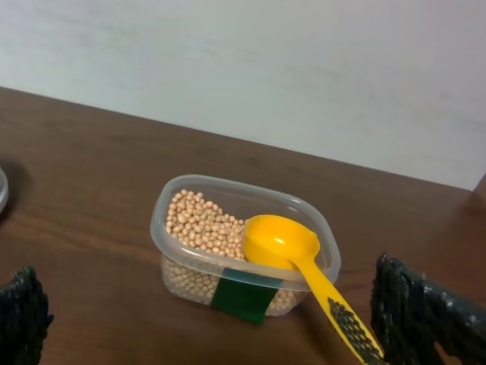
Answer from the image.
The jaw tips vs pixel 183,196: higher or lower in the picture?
lower
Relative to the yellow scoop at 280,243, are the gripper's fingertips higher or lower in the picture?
lower
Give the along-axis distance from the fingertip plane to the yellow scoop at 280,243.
around 16.7 cm
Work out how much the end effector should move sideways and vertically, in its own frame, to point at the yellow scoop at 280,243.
right by 6.9 cm; down by 9.8 cm
